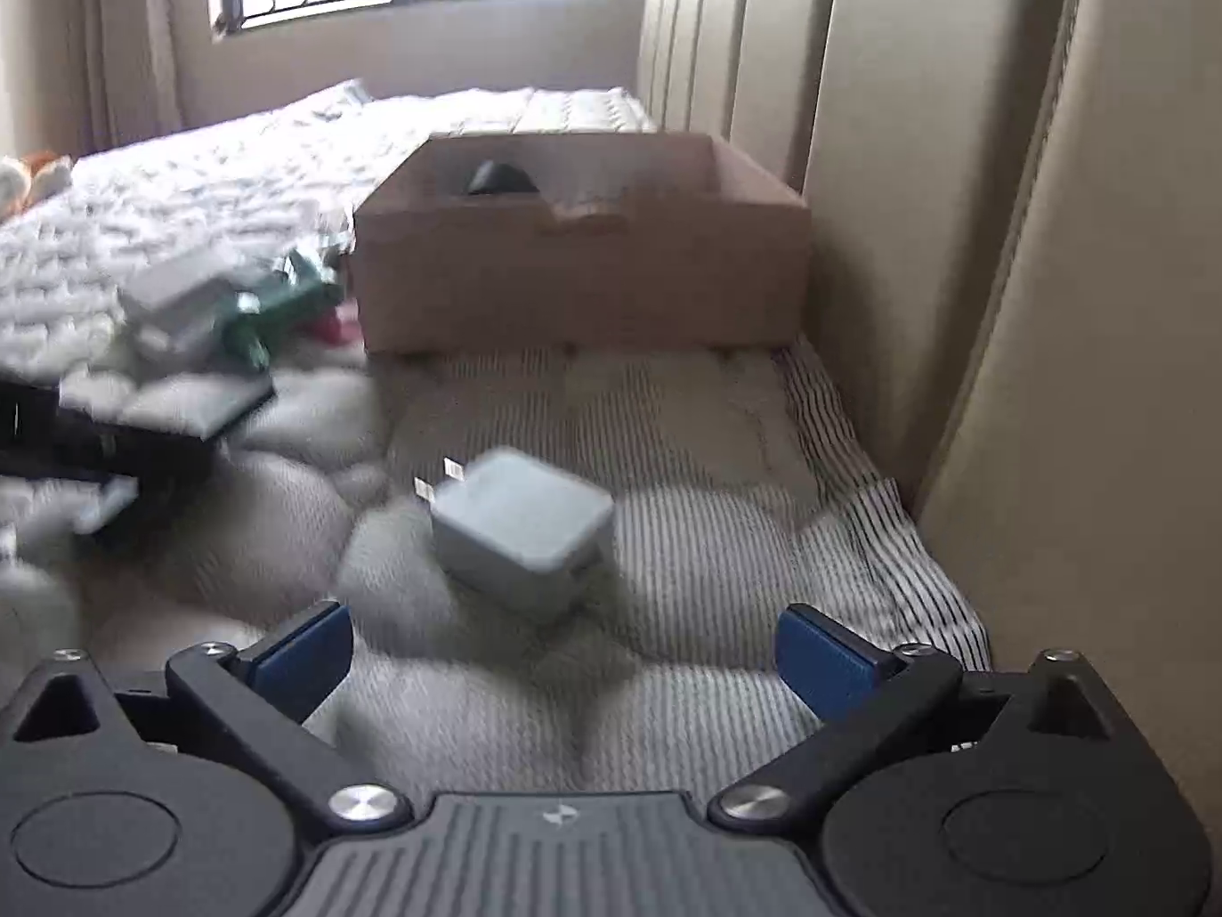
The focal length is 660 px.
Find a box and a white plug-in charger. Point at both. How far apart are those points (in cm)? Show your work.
Box: pixel (578, 279), depth ≈ 27.0 cm
White plug-in charger: pixel (520, 532), depth ≈ 16.2 cm
Gap across the image ≈ 9.3 cm
Depth gap = 27.0 - 16.2 = 10.8 cm
Straight-line distance = sqrt(gap across the image^2 + depth gap^2) = sqrt(9.3^2 + 10.8^2) = 14.3 cm
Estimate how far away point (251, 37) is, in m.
1.80
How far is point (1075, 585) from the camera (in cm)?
11.6
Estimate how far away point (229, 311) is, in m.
0.28
